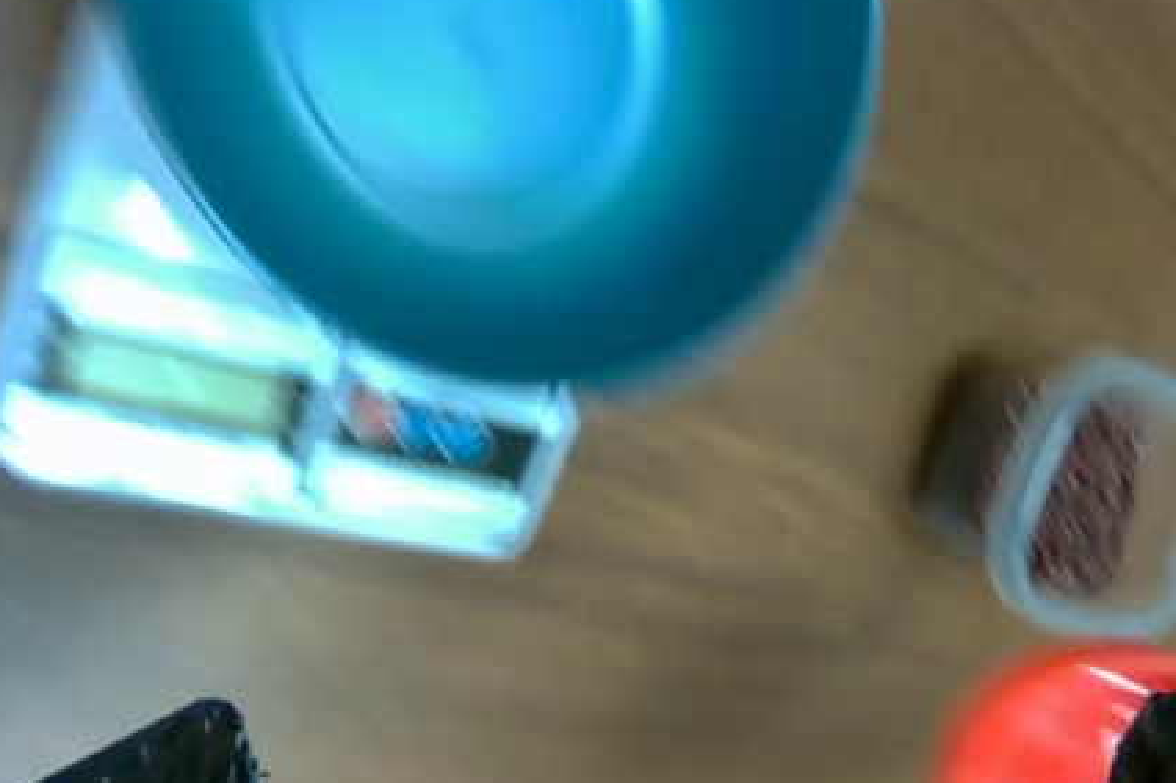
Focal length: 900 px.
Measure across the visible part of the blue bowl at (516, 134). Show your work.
Actual span ≈ 15.3 cm
Opposite edges: (172, 160), (859, 160)
Span in the image = 859 - 172 = 687 px
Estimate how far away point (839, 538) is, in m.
0.410
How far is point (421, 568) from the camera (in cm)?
30.5
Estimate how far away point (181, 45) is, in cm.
18.0
